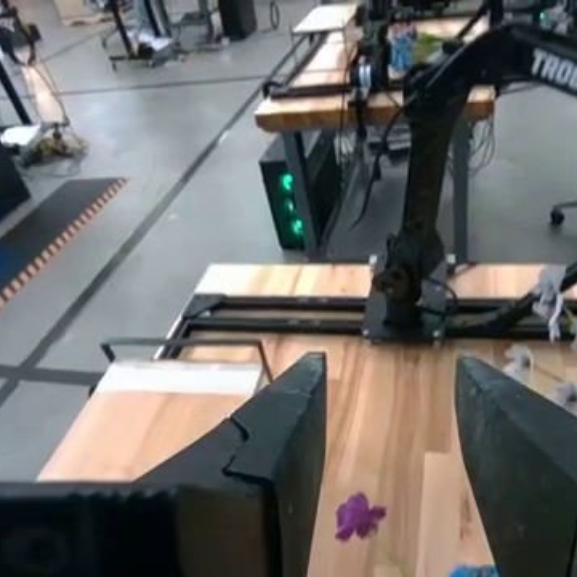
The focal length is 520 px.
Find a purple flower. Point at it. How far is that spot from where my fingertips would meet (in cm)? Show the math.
Where the fingertips would meet: pixel (399, 383), depth ≈ 11.0 cm
Purple flower: pixel (359, 518), depth ≈ 34.5 cm
Forward = object depth - fingertip depth = 34.5 - 11.0 = 23.5 cm
Right of the fingertips ≈ -0.4 cm
Down from the fingertips ≈ 13.2 cm
Straight-line distance = √(forward² + right² + down²) = √(23.5² + (-0.4)² + 13.2²) = 27.0 cm
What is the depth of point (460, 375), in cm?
10.3
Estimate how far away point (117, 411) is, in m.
0.574
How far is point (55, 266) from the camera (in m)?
2.696
